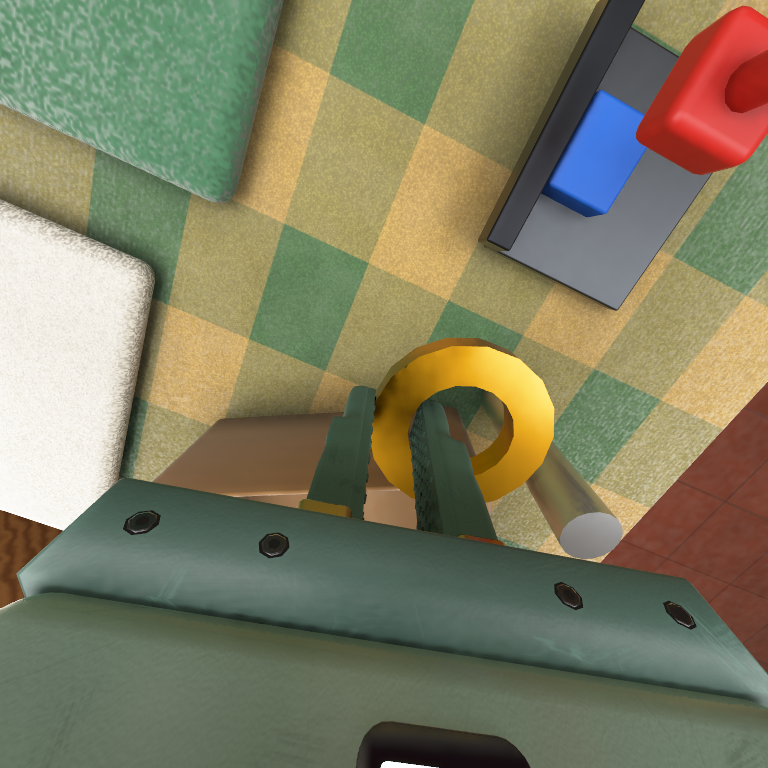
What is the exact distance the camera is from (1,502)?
379 millimetres

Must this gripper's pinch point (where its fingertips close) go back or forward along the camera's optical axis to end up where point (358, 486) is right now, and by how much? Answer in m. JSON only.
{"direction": "back", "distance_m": 0.062}

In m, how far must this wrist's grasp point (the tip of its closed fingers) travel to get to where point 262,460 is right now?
0.170

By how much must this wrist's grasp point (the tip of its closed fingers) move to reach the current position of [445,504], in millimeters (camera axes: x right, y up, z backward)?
(12, -20, 61)

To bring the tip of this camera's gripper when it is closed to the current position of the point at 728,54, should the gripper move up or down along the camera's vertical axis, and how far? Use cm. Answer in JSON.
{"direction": "up", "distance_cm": 14.3}

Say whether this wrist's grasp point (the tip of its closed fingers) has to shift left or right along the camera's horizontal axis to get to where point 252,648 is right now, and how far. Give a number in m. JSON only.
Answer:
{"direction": "left", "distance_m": 0.020}

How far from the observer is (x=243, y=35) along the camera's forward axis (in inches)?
8.86

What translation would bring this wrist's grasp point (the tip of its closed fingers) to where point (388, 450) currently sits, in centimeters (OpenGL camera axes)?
(-0.2, -1.7, 0.0)

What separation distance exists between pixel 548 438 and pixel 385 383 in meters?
0.074

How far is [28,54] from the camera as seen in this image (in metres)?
0.231

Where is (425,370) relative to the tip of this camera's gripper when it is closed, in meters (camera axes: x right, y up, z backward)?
(0.013, 0.018, 0.014)

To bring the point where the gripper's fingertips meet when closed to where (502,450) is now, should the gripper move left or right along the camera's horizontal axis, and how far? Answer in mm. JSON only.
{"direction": "right", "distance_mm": 50}

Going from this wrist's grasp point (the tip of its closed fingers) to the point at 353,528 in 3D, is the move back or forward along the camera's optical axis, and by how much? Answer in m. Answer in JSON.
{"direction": "back", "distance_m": 0.091}

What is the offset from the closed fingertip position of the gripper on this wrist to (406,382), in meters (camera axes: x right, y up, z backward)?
(0.005, 0.013, 0.012)

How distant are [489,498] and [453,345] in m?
0.077

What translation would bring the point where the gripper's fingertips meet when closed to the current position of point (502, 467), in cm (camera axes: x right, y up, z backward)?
(4.9, -2.5, -0.1)

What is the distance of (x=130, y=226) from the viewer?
0.986ft

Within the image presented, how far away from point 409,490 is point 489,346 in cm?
7.5

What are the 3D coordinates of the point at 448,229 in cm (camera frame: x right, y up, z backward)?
(5.6, 13.3, -29.3)

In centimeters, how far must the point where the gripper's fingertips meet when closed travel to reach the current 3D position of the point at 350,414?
3.4
